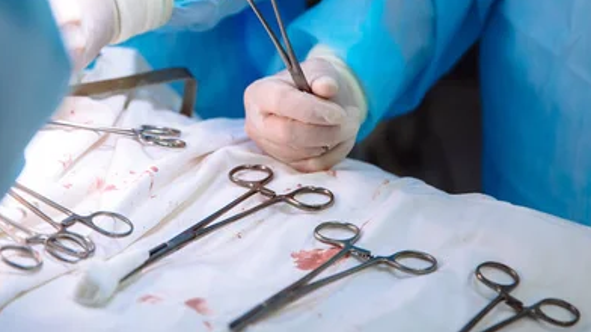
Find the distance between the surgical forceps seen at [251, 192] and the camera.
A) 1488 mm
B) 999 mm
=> B
